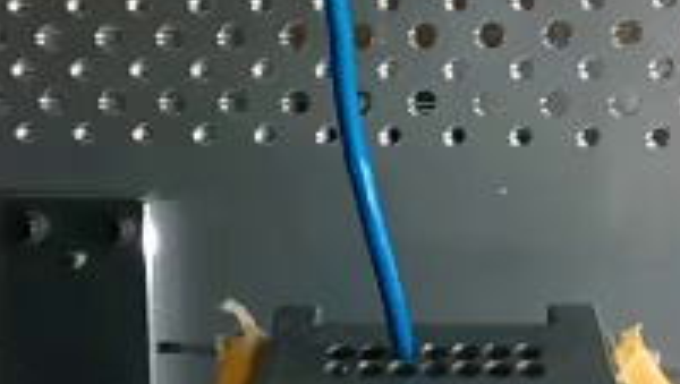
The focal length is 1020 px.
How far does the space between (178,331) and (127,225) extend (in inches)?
1.51

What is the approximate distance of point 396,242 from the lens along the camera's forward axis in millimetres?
316

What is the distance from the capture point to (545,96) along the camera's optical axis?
30.1 centimetres

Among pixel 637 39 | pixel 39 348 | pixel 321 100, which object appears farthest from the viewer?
pixel 39 348

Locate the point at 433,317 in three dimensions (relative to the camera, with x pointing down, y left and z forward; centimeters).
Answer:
(3.9, -2.9, 31.6)

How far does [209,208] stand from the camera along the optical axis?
33.0cm

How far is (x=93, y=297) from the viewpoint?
338 mm

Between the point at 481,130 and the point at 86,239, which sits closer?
the point at 481,130

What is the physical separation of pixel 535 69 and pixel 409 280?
0.075 metres

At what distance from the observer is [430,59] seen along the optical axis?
0.307 metres

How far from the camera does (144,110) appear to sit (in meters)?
0.330

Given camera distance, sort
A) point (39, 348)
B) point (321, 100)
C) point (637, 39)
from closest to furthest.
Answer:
point (637, 39)
point (321, 100)
point (39, 348)

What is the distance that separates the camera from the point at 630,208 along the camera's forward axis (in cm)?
29.8

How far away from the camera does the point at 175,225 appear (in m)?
0.333

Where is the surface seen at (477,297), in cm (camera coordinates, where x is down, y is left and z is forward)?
(3.2, -4.2, 31.2)

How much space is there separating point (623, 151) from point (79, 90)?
0.562 feet

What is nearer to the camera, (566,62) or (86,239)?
(566,62)

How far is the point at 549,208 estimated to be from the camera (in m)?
0.304

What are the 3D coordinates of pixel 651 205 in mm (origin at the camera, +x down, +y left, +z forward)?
(4, -92, 296)

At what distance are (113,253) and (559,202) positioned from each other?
0.467ft

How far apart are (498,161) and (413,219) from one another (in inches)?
1.25

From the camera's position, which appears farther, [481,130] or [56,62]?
[56,62]

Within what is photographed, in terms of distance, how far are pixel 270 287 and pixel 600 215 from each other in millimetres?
106
